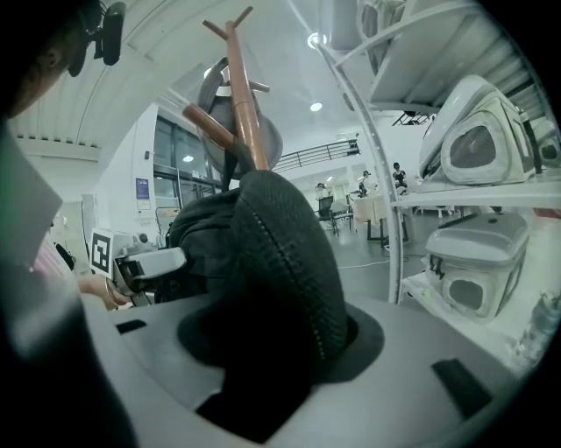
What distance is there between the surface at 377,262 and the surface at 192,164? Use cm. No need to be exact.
Approximately 546 cm.
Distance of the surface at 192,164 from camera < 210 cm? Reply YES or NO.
NO.
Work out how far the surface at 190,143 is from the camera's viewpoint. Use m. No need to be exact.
Approximately 3.78 m.
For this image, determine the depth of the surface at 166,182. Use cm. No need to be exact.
Approximately 293 cm.
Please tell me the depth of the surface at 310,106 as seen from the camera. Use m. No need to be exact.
Approximately 3.98 m.
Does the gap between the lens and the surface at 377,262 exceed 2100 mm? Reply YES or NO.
NO.
